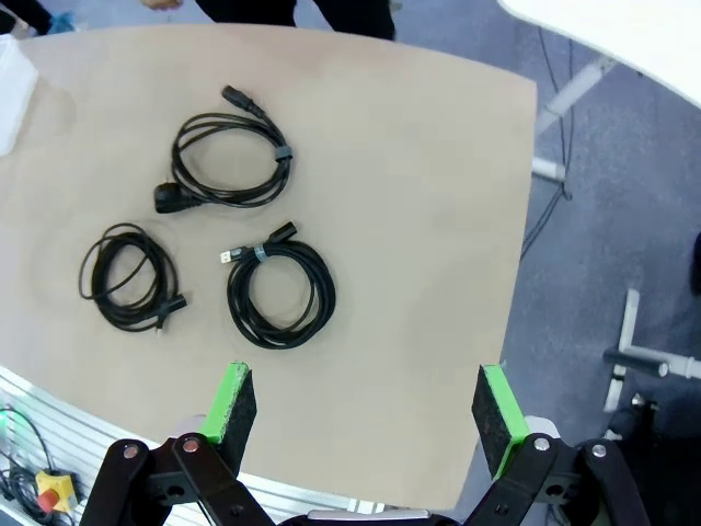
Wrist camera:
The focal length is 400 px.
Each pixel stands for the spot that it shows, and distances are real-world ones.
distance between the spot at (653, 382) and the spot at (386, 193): 1.6 meters.
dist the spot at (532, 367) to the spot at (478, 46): 1.3 meters.
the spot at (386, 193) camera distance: 0.5 meters.
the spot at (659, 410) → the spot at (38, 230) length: 2.2 meters.
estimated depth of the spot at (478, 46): 1.4 meters.
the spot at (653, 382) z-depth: 1.3 meters.
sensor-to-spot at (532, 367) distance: 1.3 meters.
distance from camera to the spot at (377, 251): 0.5 meters.
